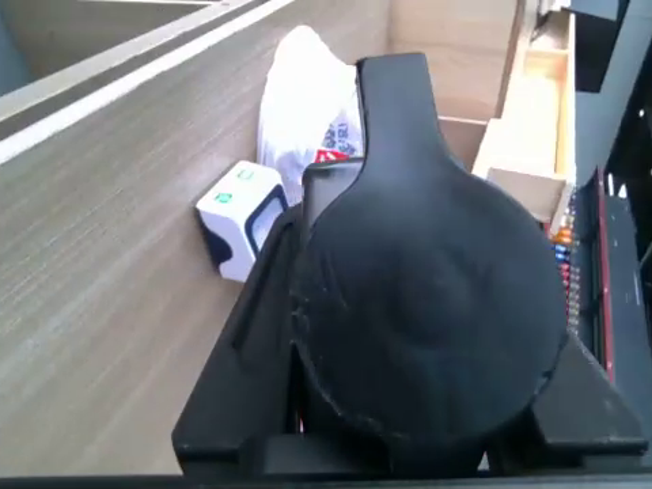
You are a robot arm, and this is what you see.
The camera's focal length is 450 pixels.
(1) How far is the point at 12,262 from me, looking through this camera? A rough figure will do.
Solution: ~301 mm.
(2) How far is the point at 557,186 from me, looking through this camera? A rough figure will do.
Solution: ~979 mm.
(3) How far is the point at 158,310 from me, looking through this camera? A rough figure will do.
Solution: ~450 mm.
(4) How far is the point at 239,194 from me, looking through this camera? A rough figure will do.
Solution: ~470 mm.
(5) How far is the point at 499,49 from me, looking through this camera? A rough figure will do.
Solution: ~878 mm.
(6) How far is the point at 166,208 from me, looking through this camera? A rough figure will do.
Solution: ~426 mm.
